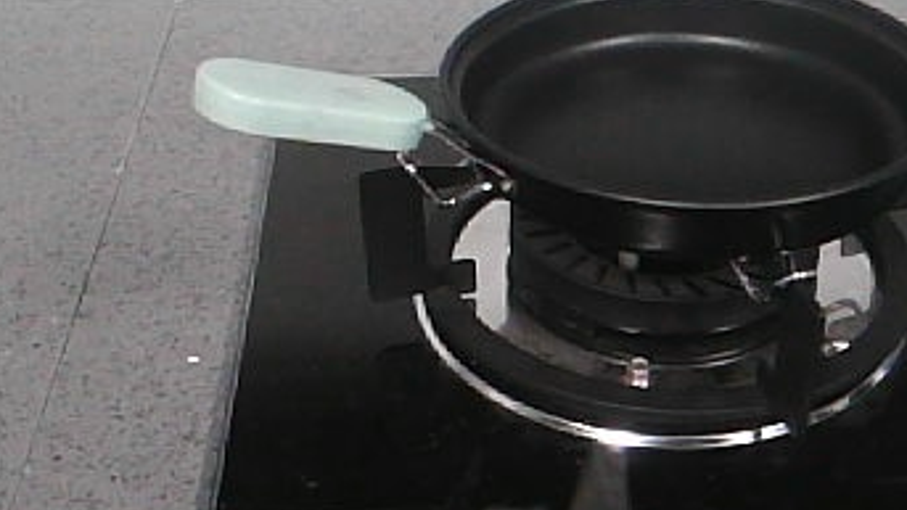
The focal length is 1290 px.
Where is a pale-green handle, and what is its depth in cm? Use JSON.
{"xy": [292, 104], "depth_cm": 34.4}
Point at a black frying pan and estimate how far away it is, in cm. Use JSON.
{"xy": [702, 117], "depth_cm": 46.2}
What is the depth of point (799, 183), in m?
0.430
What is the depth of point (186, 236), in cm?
49.9
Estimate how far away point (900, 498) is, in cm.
39.0
